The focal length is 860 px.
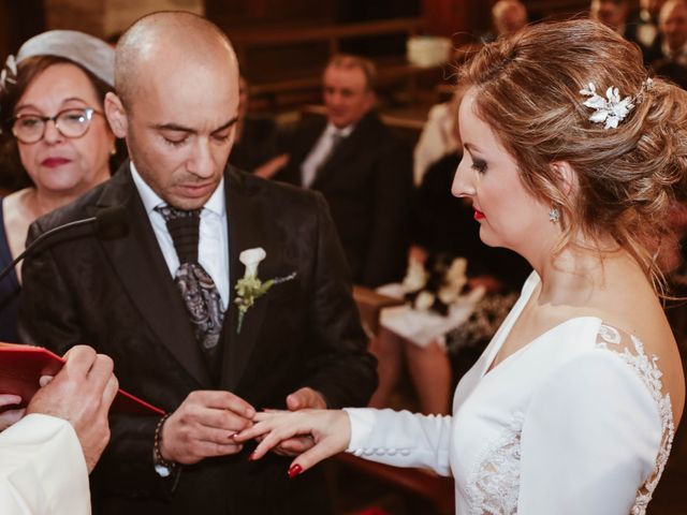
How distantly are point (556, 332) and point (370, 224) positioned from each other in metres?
3.61

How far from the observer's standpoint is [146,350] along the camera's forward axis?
1.99 meters

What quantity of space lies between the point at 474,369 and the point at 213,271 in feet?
2.23

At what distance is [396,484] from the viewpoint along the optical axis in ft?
12.5

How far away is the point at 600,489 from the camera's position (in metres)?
1.47

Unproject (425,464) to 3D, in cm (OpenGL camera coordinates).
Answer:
(19, -49, -202)

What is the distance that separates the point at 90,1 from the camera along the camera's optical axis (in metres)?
6.93

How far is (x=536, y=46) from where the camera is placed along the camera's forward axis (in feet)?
5.39

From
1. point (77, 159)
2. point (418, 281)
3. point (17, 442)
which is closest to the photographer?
point (17, 442)

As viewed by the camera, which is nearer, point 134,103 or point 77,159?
point 134,103

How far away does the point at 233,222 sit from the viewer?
210 cm

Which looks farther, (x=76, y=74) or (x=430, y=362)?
(x=430, y=362)

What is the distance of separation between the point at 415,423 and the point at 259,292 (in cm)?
49

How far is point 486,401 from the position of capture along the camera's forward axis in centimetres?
165

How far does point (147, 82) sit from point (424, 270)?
2.75m

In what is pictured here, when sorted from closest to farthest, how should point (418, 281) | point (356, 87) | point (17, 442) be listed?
1. point (17, 442)
2. point (418, 281)
3. point (356, 87)

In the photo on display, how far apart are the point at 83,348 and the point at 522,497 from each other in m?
0.90

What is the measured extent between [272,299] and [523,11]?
21.4 ft

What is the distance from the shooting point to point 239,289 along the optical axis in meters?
2.02

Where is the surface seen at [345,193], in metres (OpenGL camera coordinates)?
(0.01, 0.39, -5.22)

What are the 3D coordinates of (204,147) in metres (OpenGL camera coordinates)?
(-0.32, 0.25, -1.97)

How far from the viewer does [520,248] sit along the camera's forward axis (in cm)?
174

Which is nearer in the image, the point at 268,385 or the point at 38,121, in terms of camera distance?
the point at 268,385
